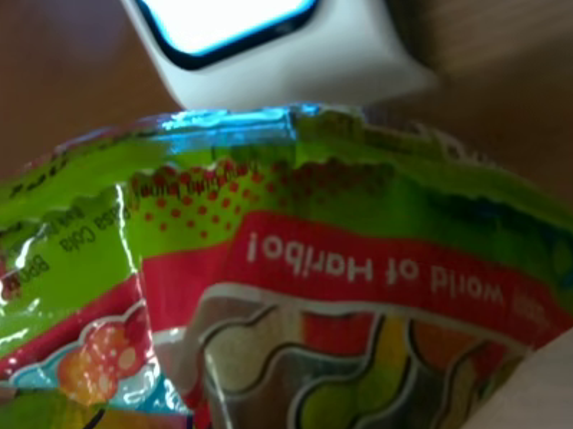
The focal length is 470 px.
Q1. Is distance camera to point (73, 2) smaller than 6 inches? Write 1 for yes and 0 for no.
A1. 0

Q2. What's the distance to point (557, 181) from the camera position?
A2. Maybe 160 millimeters.

